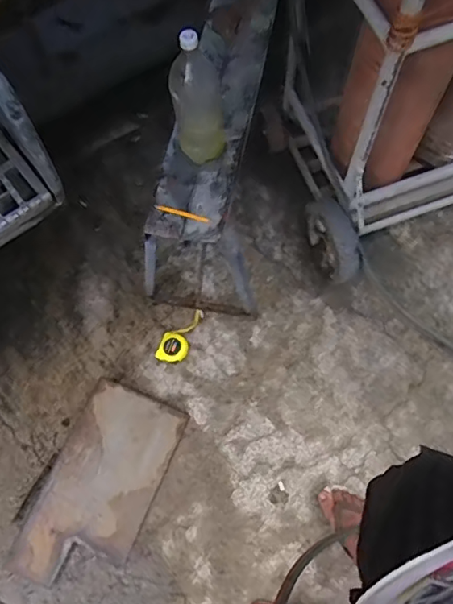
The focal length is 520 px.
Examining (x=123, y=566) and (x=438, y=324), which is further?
(x=438, y=324)

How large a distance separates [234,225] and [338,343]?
458mm

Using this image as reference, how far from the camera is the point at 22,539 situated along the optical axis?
1259 mm

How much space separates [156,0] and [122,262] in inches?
35.15

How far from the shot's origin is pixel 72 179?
1.529 meters

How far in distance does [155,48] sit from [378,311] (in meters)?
1.010

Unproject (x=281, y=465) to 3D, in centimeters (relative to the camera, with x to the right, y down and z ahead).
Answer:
(13.8, 41.1, 132.0)

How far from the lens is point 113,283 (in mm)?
1492

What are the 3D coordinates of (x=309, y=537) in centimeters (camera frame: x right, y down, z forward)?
(19.7, 56.2, 125.7)

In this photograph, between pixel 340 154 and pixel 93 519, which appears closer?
pixel 93 519

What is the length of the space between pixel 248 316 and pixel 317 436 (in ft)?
1.193

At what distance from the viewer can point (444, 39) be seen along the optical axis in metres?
0.924

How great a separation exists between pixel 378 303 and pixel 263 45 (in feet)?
2.364

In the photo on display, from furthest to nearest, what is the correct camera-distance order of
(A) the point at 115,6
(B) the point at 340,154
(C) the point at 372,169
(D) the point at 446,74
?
(A) the point at 115,6
(B) the point at 340,154
(C) the point at 372,169
(D) the point at 446,74

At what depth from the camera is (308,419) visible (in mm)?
1352

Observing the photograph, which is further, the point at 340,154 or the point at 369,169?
the point at 340,154

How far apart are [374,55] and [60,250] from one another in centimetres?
98.6

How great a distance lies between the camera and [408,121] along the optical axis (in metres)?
1.174

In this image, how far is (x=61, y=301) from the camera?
1.468 meters

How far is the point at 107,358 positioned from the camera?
142.6 cm

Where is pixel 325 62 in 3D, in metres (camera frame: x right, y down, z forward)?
(0.370, -0.898, 1.958)

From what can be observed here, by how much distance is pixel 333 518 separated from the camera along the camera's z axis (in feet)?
4.126

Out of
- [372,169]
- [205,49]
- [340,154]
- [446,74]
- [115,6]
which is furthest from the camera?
[115,6]
